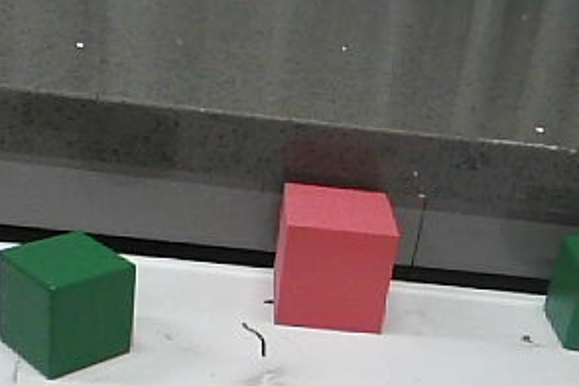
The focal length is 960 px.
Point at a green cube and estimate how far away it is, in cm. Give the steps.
Position in the image: (64, 288)
Endpoints: (66, 235), (66, 373)
Apparent span = 373 - 235 = 138 px
Actual span: about 6.9 cm
Distance = focal length * actual span / apparent span = 960 * 6.9 / 138 = 48.0 cm
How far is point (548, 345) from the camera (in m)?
0.54
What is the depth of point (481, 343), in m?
0.53
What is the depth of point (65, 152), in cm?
56.4
